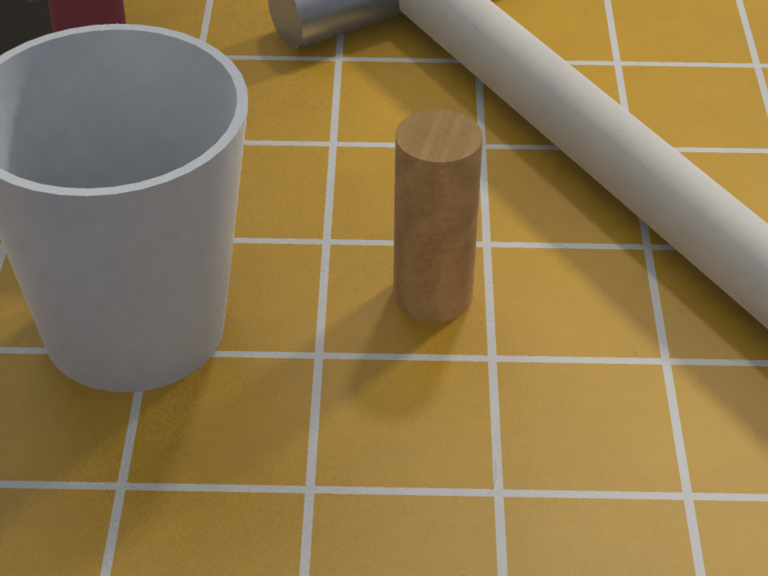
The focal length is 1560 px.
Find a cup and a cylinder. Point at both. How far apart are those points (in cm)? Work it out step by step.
Cup: pixel (130, 246), depth ≈ 41.4 cm
Cylinder: pixel (436, 214), depth ≈ 45.6 cm
Gap across the image ≈ 8.3 cm
Depth gap = 45.6 - 41.4 = 4.2 cm
Distance = √(gap across the image² + depth gap²) = √(8.3² + 4.2²) = 9.3 cm
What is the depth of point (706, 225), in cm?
48.7
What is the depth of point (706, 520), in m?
0.43
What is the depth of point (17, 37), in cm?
56.8
